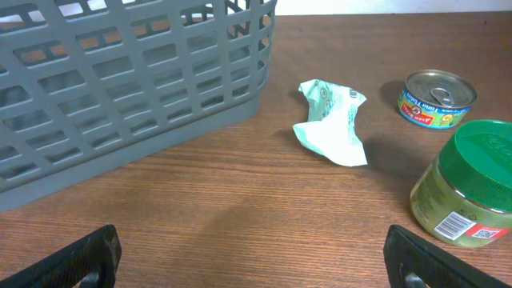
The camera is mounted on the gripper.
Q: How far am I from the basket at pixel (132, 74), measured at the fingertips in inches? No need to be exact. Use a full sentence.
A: From the end effector fingertips to the basket it is 7 inches.
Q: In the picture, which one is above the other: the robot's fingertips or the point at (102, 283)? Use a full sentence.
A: The robot's fingertips appear above the point at (102, 283) in the picture.
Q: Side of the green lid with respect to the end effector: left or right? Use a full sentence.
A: To line up with the green lid, the gripper must shift right.
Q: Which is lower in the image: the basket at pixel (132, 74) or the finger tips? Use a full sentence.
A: The finger tips are lower in the image.
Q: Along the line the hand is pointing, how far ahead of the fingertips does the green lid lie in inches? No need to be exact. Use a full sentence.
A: Along where the gripper points, the separation between its tips and the green lid is 3 inches.
